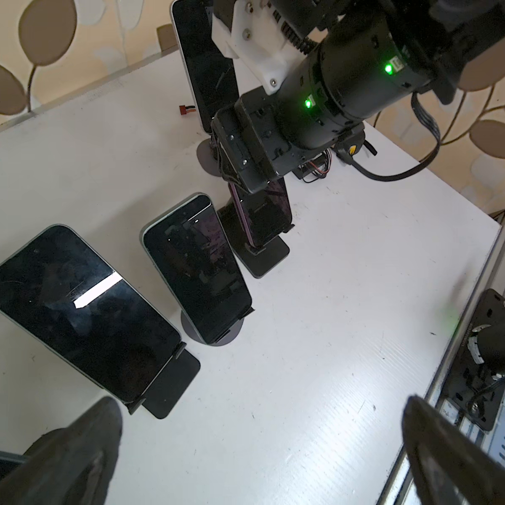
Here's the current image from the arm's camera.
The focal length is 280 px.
Give the straight-line distance between the black phone stand @ (164, 392) and the tool tip.
Answer:
That's about 27.5 cm.
how far left or right do the fingers have to go to be in line with the purple phone
Answer:
Best guess: 0.3 cm right.
In gripper-forward terms, how far away is the purple phone from the tips?
Answer:
27.7 cm or so.
